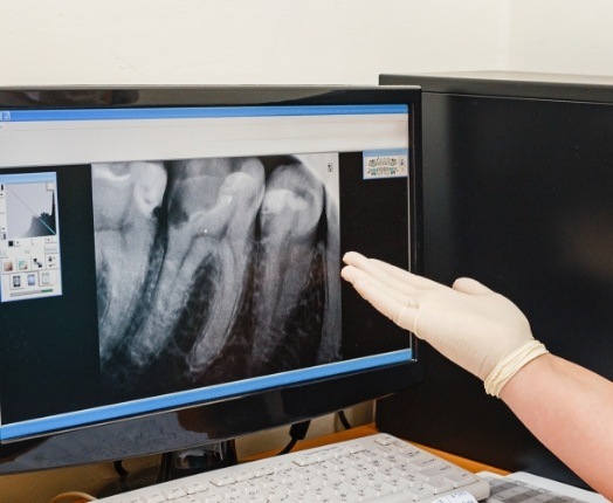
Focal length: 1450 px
In this image, the depth of the white latex glove near x=449, y=317 is roughly 1.25 m.
The distance between the lens and pixel x=414, y=32 is 1.75 m.
Pixel x=559, y=393 has a depth from the camera of 1.19 m.
In camera coordinates, pixel x=102, y=122 has a depth of 1.25 m.
